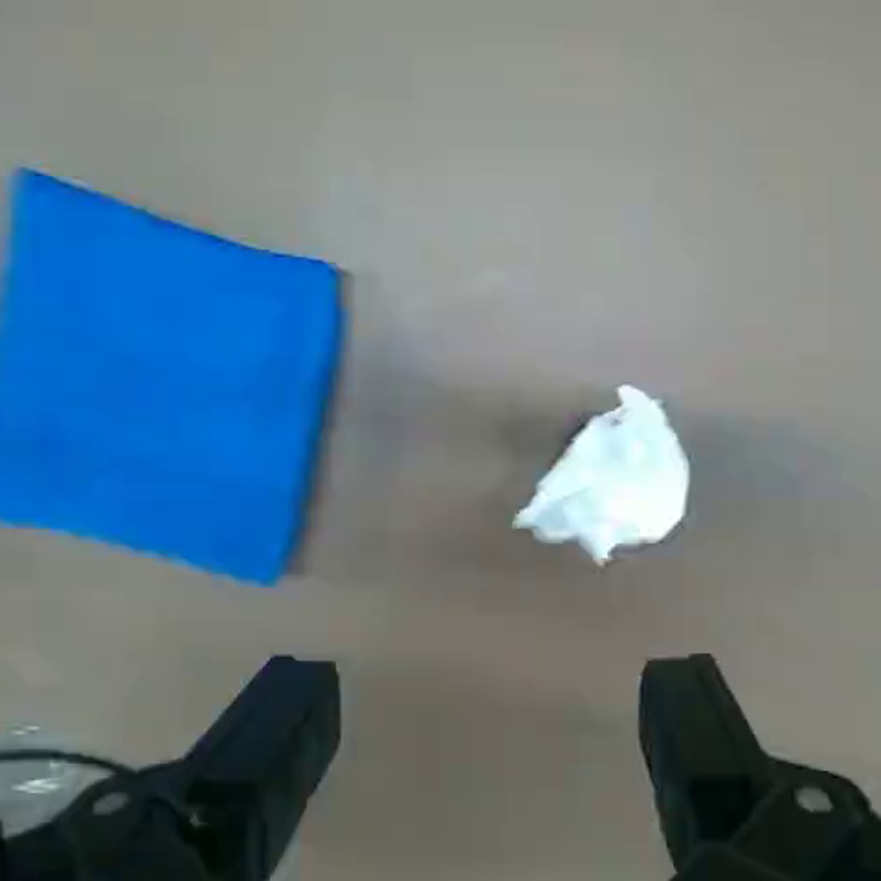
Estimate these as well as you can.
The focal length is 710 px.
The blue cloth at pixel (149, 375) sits 37.8 cm from the camera.
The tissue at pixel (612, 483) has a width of 7.4 cm.
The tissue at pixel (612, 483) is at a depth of 39.6 cm.
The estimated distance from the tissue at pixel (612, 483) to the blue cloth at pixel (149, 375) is 25.7 cm.
